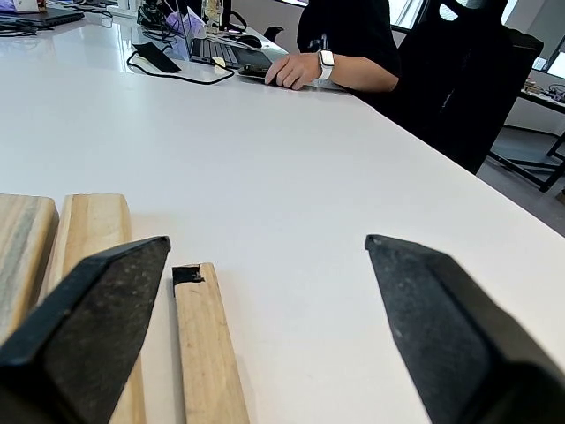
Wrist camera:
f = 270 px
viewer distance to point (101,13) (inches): 37.0
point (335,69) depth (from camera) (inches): 28.2
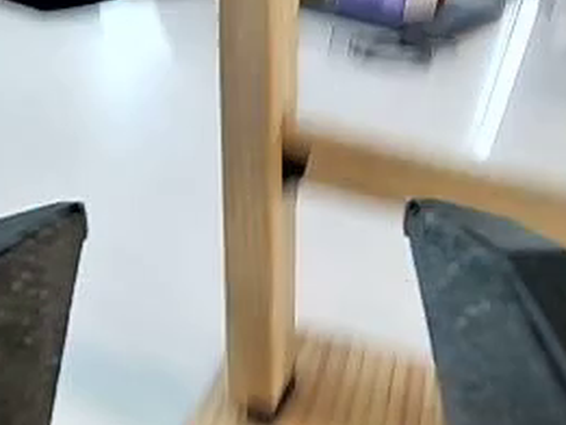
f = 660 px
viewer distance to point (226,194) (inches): 8.5
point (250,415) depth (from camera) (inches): 10.9
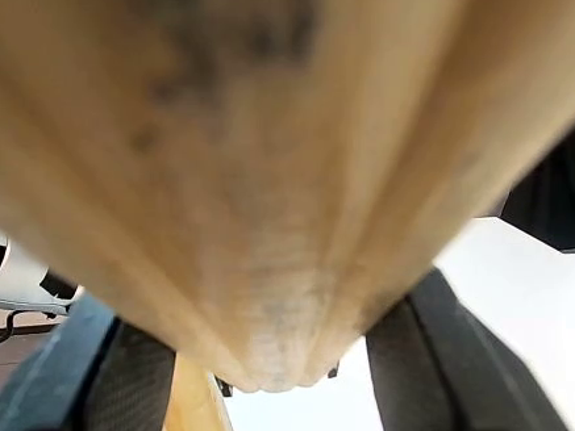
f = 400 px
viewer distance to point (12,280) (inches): 12.3
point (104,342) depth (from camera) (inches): 2.4
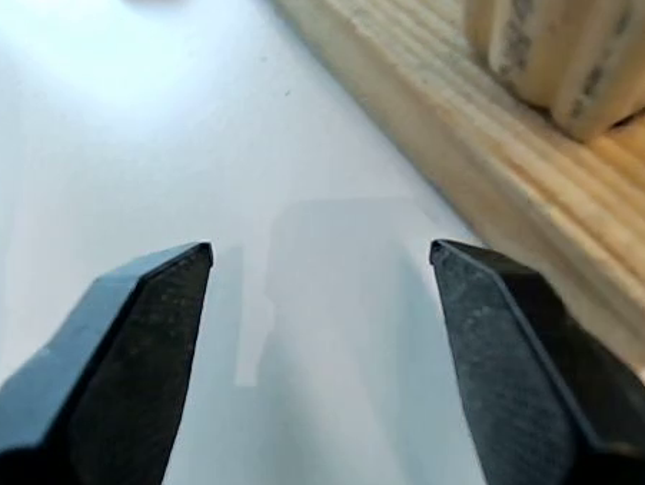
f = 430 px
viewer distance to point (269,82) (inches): 6.1
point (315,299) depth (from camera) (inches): 4.7
